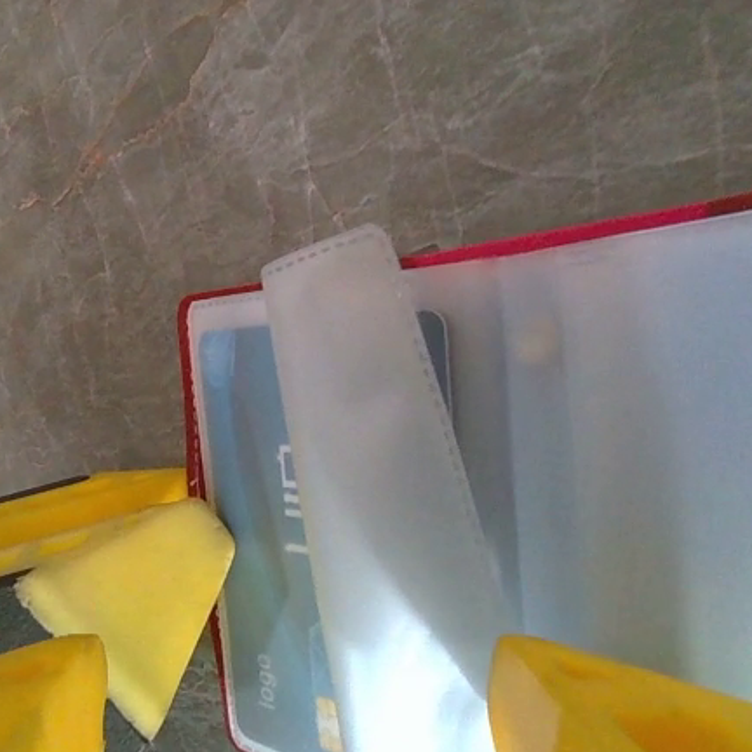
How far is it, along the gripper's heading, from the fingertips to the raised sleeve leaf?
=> 1.4 cm
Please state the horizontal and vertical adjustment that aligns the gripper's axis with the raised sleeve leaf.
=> right by 1.1 cm, then up by 1.4 cm
